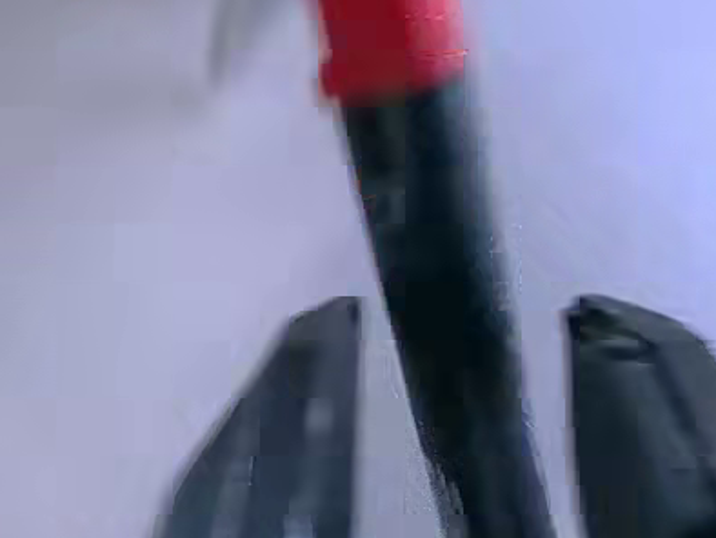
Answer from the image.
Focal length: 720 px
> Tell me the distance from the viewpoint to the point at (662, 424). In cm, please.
The depth is 7 cm.
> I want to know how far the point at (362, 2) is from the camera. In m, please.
0.08 m, roughly.
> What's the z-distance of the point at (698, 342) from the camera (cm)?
Estimated at 8 cm.
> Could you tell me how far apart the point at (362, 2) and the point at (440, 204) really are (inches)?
I get 1 in.
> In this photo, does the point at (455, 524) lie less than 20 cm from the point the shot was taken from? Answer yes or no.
yes
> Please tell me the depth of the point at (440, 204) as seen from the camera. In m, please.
That's 0.09 m.
